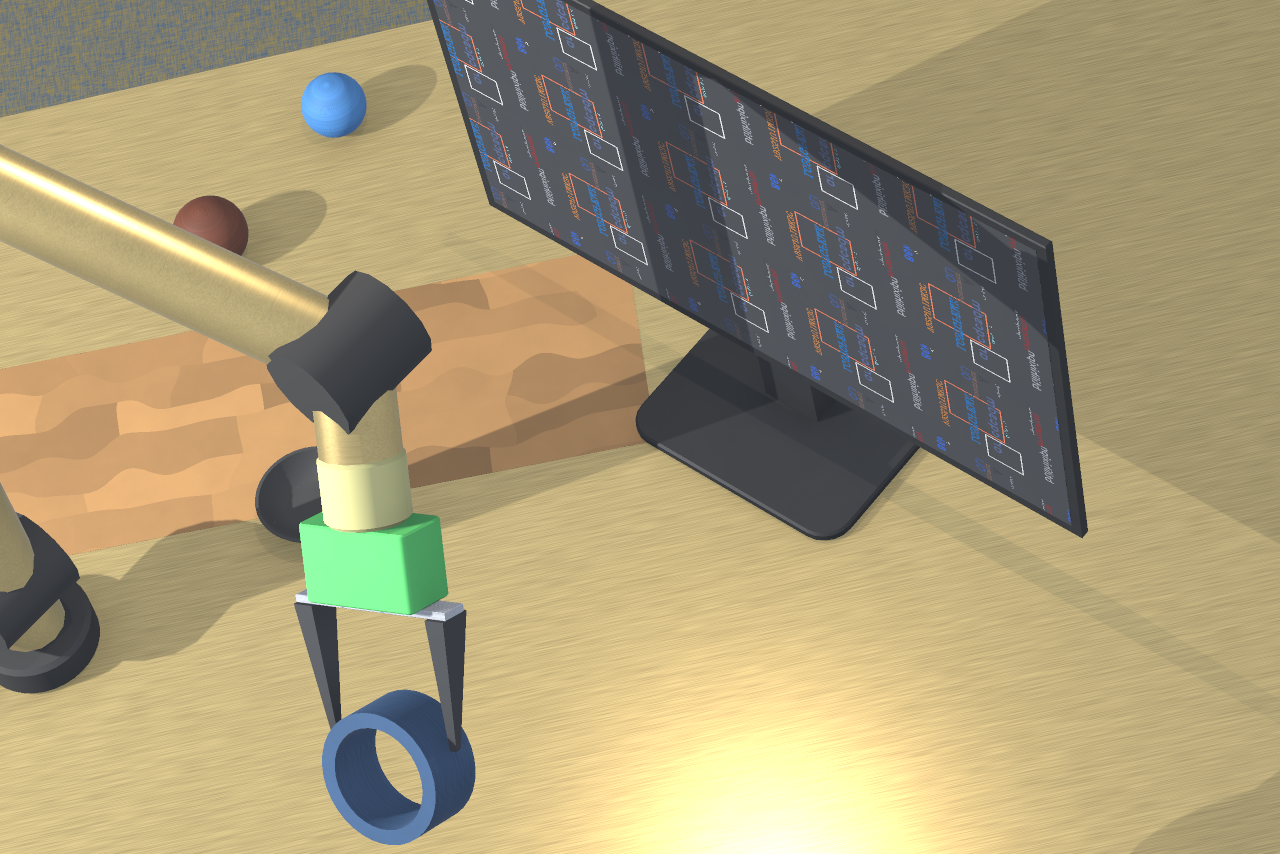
Compared with the ball seen at 333,104, is the spot at pixel 297,41 farther from the camera? Yes
the depth at the monitor seen at 777,266, in feet? Number only. 10
What depth does the camera see the spot at pixel 1066,598 at, in feet? Number only. 11
For this image, determine the depth of the spot at pixel 1158,616. (in feet) Number only. 11
How much distance separates the camera from the spot at pixel 254,561, in feet? Number only. 11
From the ball seen at 333,104, how far is the monitor seen at 777,266, in feet? Number only. 2
Let me check the distance from the spot at pixel 1066,598 to the spot at pixel 584,7. (in feet) Number only. 2
What distance separates the spot at pixel 1149,644 from the camera, in feet? Number only. 11
